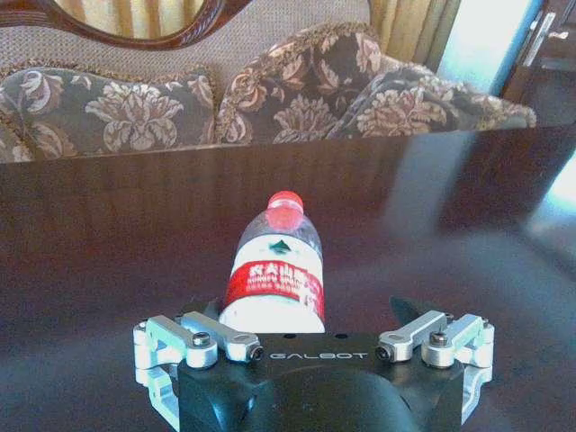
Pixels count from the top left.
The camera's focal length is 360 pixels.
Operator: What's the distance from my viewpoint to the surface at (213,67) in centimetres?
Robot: 141.6 centimeters
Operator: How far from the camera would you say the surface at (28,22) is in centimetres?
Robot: 114.5 centimeters
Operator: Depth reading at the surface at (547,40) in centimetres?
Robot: 171.8 centimeters
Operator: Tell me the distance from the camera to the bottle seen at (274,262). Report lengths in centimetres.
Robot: 21.3 centimeters
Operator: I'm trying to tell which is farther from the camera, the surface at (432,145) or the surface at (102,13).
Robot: The surface at (102,13)
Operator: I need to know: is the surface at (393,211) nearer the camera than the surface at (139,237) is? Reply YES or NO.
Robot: NO
